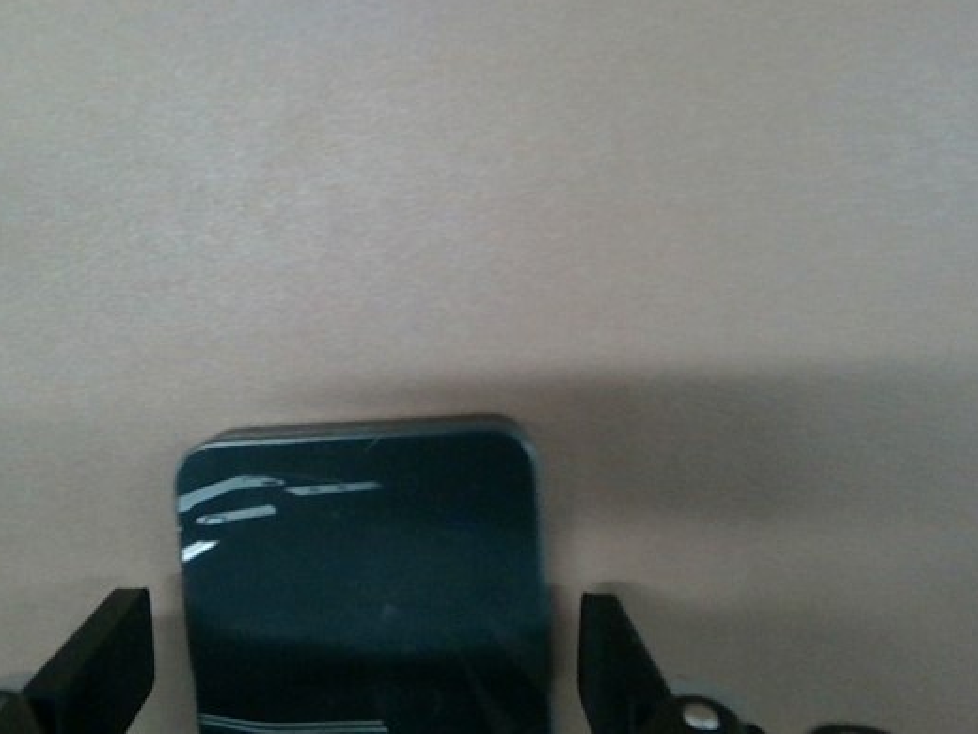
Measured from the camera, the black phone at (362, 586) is 6 inches away.
